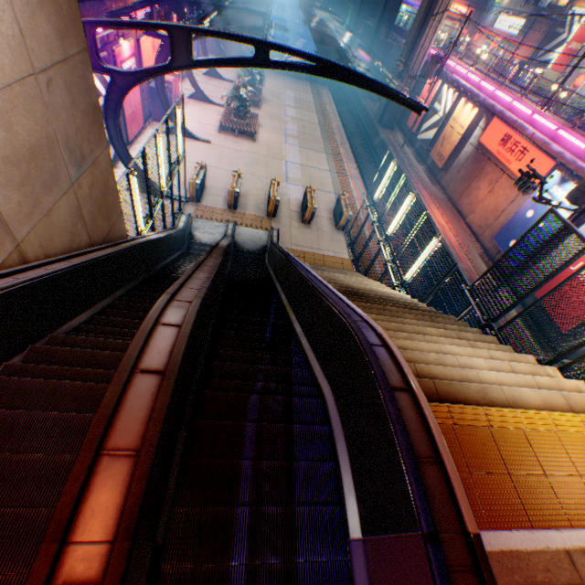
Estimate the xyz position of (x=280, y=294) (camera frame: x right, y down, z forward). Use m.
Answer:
(-0.32, 0.06, 7.64)

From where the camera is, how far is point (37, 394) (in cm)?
276

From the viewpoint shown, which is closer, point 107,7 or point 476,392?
point 476,392

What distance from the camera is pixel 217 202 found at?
15531 mm

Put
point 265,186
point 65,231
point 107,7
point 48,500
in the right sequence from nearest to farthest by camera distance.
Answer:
1. point 48,500
2. point 65,231
3. point 107,7
4. point 265,186

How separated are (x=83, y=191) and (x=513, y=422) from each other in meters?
7.28

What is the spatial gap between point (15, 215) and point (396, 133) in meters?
35.2

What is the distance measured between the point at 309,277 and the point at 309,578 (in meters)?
4.01

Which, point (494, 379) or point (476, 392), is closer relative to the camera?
point (476, 392)

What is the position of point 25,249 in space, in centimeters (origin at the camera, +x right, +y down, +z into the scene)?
(-354, -56, 387)

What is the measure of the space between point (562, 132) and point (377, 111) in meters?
20.7

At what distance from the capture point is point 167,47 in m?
15.8

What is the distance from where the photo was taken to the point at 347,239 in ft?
53.0

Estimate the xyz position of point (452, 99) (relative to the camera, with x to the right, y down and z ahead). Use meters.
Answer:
(12.60, -15.27, 23.11)

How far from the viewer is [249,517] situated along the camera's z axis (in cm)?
236

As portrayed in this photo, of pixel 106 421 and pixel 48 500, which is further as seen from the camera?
pixel 48 500

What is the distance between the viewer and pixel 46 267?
401 cm

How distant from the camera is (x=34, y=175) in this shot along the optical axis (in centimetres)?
384

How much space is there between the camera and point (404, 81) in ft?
93.5

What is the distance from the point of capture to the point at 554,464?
3330 mm

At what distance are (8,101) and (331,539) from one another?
5.53 m

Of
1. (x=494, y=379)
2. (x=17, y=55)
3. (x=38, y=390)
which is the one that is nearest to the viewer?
(x=38, y=390)

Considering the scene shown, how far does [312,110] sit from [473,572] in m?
34.4
